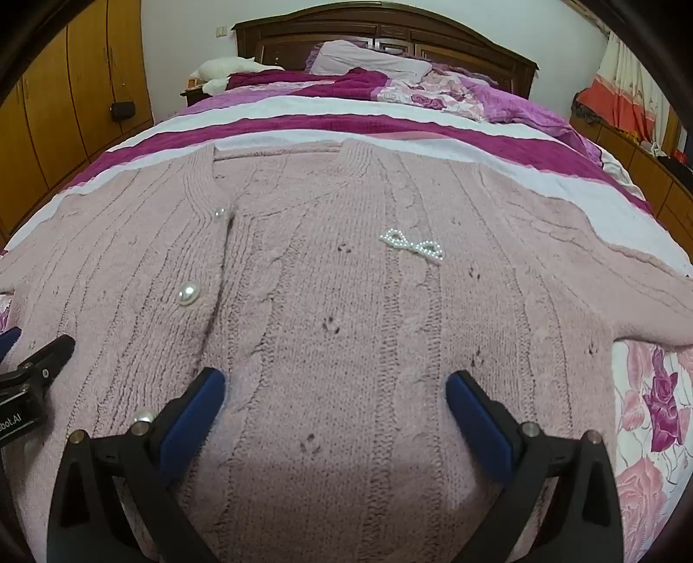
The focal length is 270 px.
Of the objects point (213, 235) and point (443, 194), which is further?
point (443, 194)

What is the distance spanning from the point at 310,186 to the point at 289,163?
5.4 centimetres

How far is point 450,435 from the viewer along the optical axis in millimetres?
77

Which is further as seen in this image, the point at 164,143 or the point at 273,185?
the point at 164,143

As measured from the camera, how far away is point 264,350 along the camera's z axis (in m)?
0.10

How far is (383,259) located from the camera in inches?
5.38

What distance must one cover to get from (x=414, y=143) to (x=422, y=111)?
283 millimetres

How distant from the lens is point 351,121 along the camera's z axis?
30.6 centimetres

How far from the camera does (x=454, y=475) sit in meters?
0.07

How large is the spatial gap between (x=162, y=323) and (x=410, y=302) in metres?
0.11

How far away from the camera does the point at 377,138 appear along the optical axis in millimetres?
274

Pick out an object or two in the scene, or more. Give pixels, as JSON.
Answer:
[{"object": "flat pink cable-knit cardigan", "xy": [346, 303]}]

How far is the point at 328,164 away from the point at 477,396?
0.695ft

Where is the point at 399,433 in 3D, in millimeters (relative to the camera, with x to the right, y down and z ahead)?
(21, 46, 78)

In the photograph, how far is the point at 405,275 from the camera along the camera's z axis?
129 mm

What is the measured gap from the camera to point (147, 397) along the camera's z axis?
0.261 feet

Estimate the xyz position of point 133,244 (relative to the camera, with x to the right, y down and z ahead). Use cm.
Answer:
(-14.4, -3.7, 14.7)

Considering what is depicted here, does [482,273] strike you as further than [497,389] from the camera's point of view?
Yes
